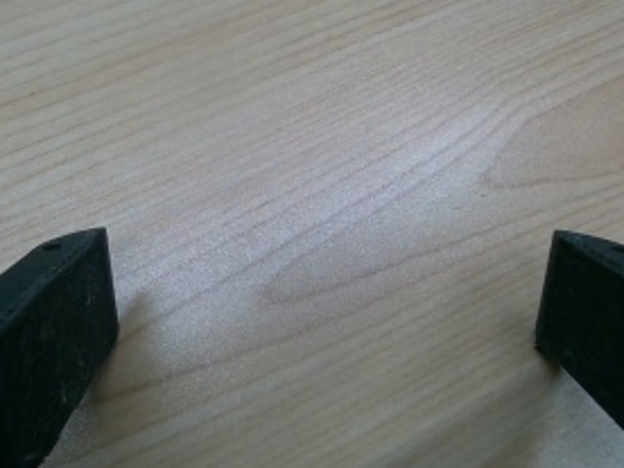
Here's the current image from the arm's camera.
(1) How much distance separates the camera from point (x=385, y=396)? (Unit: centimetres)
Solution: Roughly 9.7 cm from the viewpoint.
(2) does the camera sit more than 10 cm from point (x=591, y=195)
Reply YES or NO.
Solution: YES
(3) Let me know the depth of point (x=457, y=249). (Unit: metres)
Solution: Somewhere near 0.112 m.
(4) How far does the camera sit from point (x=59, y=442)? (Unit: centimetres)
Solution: Looks like 8.9 cm.
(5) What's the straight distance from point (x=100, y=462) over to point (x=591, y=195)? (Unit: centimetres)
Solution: About 12.1 cm.
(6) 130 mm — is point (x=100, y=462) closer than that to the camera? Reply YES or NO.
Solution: YES
